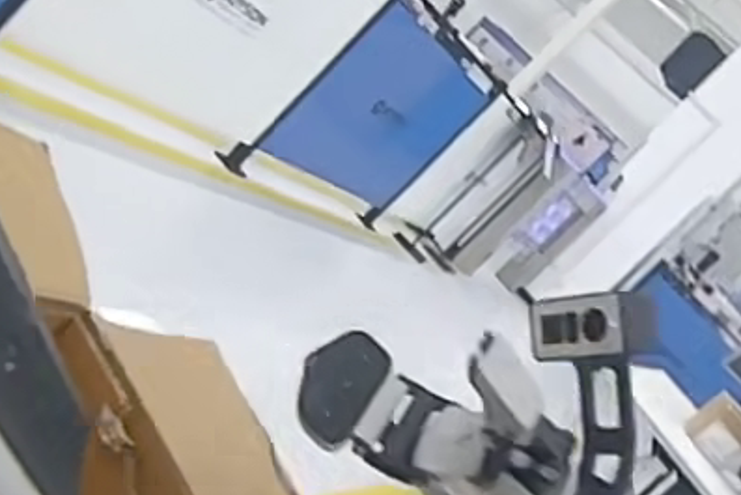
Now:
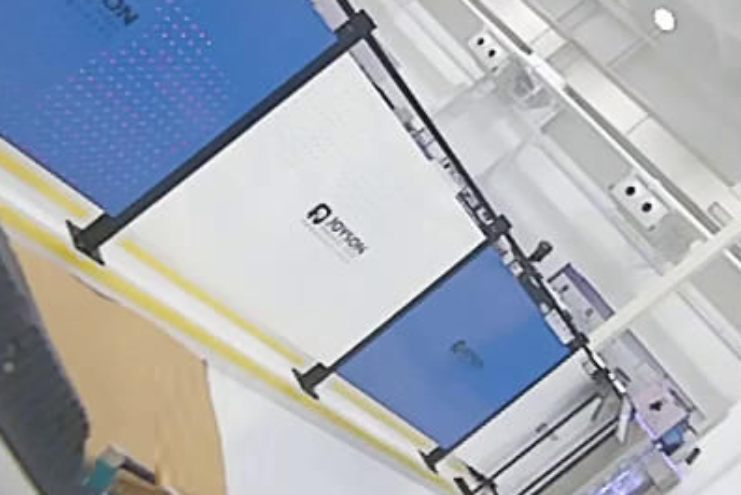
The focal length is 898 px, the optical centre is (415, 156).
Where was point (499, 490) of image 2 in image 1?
[437, 239]
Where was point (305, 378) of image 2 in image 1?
[228, 158]
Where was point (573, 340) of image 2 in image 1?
[494, 89]
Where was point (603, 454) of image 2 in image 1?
[533, 192]
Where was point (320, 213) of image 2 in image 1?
out of view
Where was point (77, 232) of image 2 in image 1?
out of view
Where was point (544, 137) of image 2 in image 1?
out of view
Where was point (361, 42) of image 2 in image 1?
out of view
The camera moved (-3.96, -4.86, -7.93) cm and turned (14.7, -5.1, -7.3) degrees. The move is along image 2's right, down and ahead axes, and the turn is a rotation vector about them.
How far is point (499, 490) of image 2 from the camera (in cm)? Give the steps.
Same point in image 1: (437, 239)
Lens distortion: small
With the camera's turn undone = (437, 239) rotated by (-14.7, 5.1, 7.3) degrees = (494, 491)
Shift in x = 494 - 499 = -5 px, too small to triangulate
Estimated depth ≈ 581.3 cm
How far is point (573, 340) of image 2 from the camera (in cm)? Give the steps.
Same point in image 1: (494, 89)
Lens distortion: small
With the camera's turn undone = (494, 89) rotated by (-14.7, 5.1, 7.3) degrees = (571, 338)
Shift in x = 571 - 573 = -2 px, too small to triangulate
Estimated depth ≈ 494.2 cm
